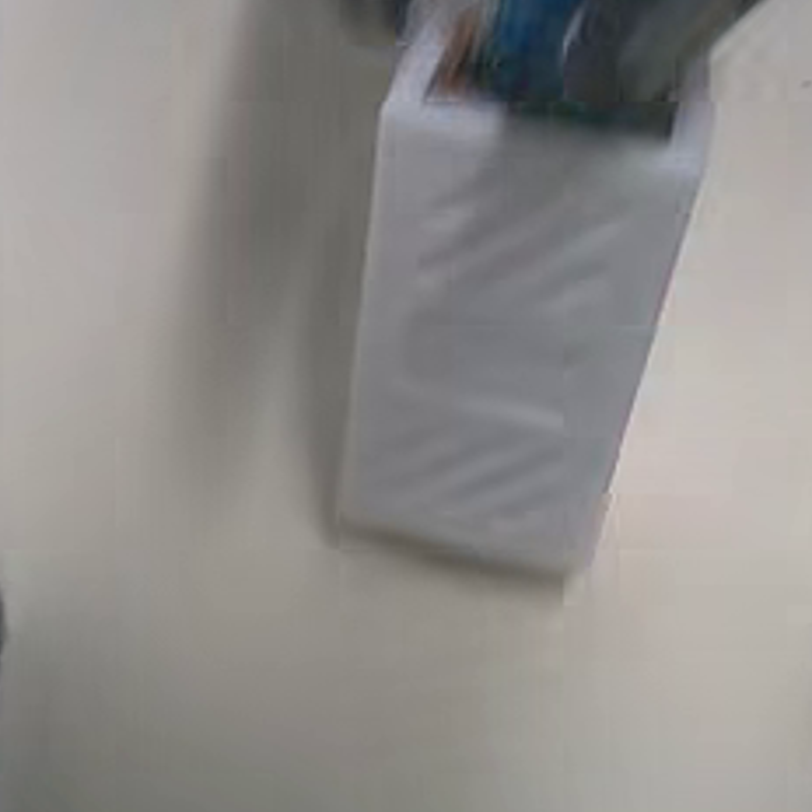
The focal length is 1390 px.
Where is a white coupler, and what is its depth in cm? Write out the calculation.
Position in the image: (505, 323)
Edges: (361, 282), (654, 328)
Size in pixels = √((654 - 361)² + (328 - 282)²) = 297 px
True size ≈ 2.0 cm
Distance from the camera = focal length · true size / size in pixels = 1390 · 2.0 / 297 = 9.4 cm
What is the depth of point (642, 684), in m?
0.110
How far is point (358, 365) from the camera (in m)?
0.098
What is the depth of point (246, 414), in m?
0.119
